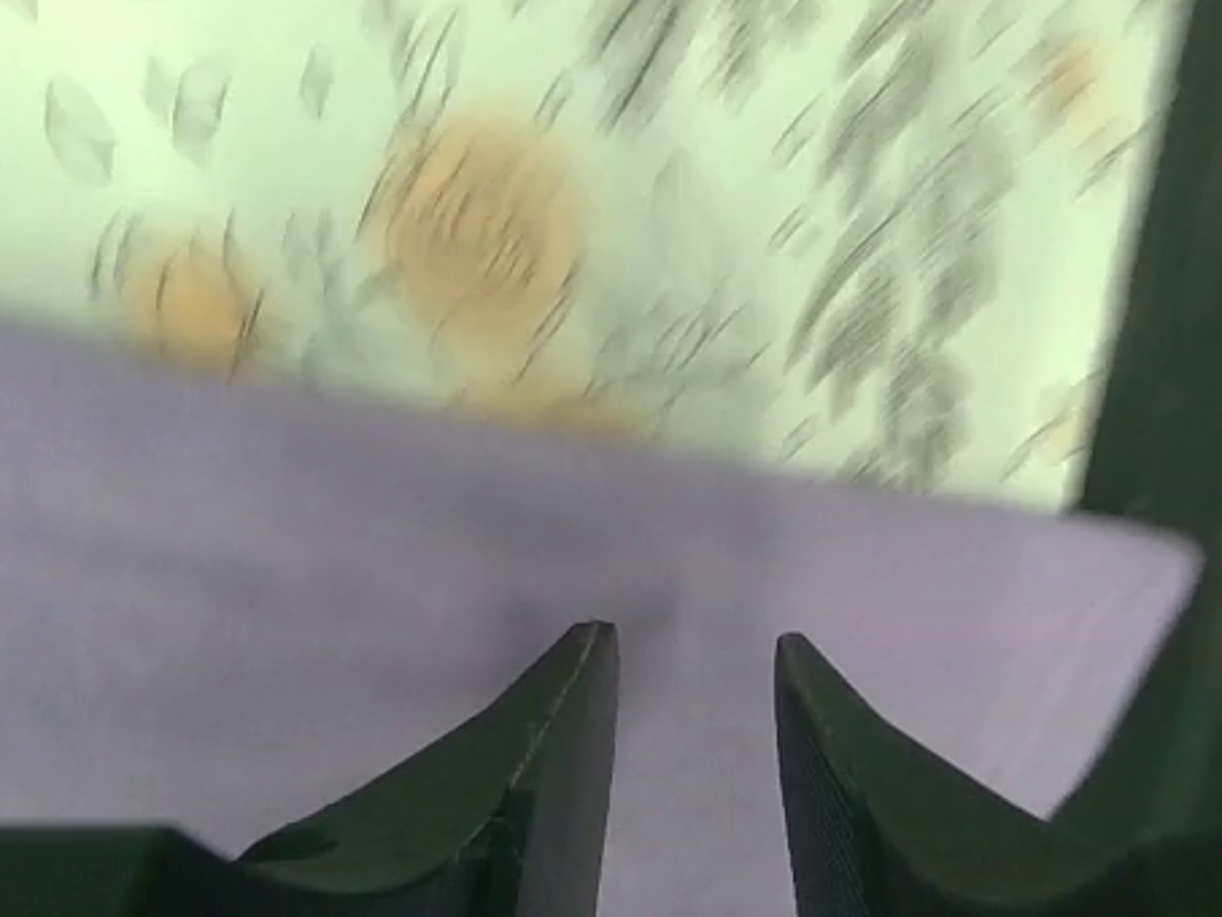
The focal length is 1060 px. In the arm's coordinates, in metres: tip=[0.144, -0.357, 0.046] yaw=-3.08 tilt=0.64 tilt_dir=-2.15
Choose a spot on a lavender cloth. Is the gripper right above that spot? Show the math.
Lavender cloth: at (192, 602)
Going straight down, the gripper lands at: (621, 580)
Offset right in the picture ≈ -0.064 m
Offset up in the picture ≈ 0.008 m (as if seen from straight overhead; perspective puts the point's pixel below the landing spot)
Picture right, in the arm's axes = (cos(yaw), sin(yaw)) = (cos(-3.08), sin(-3.08)) = (-0.998, -0.062)
Picture up, in the arm's axes = (-sin(yaw), cos(yaw)) = (0.062, -0.998)
Move = offset right × picture right + offset up × picture up = -0.064 × (-0.998, -0.062) + 0.008 × (0.062, -0.998) = (0.064, -0.004) m
New position = tip + move = (0.144, -0.357) + (0.064, -0.004) = (0.208, -0.361) m
Length of the move = √(0.064² + (-0.004)²) = 0.064 m
Lined up (within 0.02 m)? 0.064 ≥ 0.02, so no
